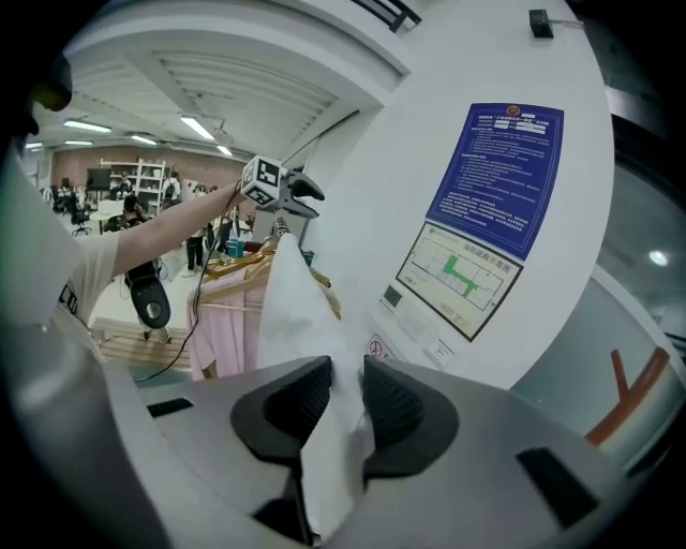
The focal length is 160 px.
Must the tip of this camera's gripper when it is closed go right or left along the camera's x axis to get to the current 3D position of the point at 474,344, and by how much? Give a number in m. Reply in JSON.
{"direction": "right", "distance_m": 0.314}

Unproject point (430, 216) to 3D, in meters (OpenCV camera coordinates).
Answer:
(0.255, -0.188, 0.449)

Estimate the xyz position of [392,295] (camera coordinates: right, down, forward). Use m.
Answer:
(0.157, 0.063, 0.545)

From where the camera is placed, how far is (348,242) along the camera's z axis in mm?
816

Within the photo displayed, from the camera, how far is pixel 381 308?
58.4cm

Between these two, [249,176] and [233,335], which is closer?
[249,176]

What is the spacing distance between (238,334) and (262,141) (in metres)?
4.264

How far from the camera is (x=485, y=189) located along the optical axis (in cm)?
31.0

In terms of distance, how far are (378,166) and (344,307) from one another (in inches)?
27.58

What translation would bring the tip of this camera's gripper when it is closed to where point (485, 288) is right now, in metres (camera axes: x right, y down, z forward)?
(0.331, -0.026, 0.207)

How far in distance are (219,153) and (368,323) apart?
22.028 feet

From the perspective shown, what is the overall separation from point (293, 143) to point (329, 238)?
3.024 m

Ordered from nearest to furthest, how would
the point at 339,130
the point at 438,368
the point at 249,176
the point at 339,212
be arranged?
the point at 249,176 < the point at 438,368 < the point at 339,212 < the point at 339,130

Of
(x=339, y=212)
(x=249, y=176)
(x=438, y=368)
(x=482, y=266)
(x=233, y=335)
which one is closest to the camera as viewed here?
(x=249, y=176)

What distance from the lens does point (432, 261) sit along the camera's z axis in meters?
0.437

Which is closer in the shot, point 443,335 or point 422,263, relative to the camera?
point 443,335

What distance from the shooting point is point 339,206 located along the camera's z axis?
0.960m

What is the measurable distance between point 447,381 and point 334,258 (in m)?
0.879

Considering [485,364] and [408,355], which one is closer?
[485,364]

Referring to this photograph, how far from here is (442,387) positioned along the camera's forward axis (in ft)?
0.202

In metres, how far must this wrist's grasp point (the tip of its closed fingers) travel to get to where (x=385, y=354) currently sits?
0.566

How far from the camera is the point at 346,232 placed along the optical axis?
84.5 cm

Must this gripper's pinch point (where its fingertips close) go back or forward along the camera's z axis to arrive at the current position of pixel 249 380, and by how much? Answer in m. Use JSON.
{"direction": "back", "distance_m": 0.041}

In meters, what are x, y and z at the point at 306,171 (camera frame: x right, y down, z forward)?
(-0.523, -1.346, 1.805)

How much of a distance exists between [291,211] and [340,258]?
51.5 centimetres

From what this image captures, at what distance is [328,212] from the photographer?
1.077 m

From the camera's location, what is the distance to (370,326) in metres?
0.675
